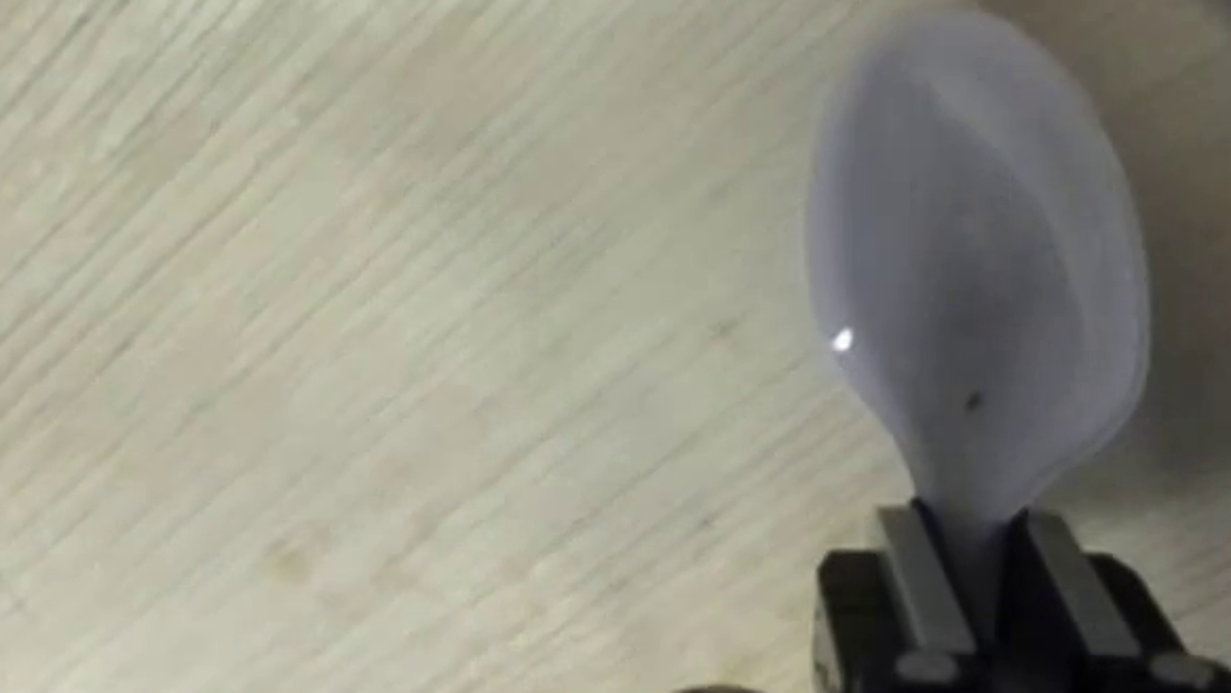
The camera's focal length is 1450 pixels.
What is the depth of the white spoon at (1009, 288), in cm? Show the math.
Physical span ~ 3.8 cm
Endpoints: (845, 377), (1137, 220)
Span in the image = sqrt((1137 - 845)**2 + (377 - 220)**2) = 332 px
Depth = focal length * physical span / span in the image = 1450 * 3.8 / 332 = 16.6 cm
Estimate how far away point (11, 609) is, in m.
0.21
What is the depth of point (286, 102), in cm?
19.7
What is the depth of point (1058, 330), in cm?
16.6
